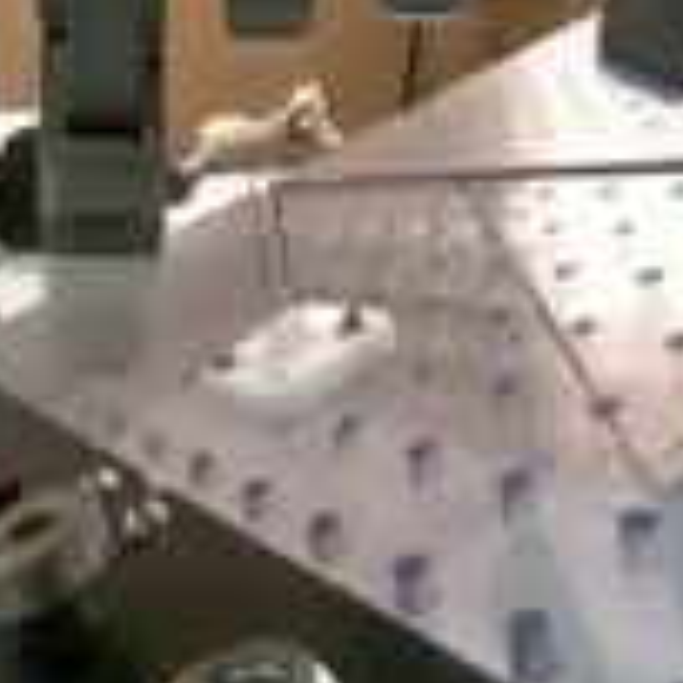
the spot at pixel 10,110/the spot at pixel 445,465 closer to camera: The spot at pixel 445,465
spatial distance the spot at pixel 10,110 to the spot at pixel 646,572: 2494mm
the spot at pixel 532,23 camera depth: 2953mm
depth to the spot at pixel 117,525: 174mm
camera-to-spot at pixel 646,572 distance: 132mm
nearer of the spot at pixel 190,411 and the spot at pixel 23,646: The spot at pixel 23,646
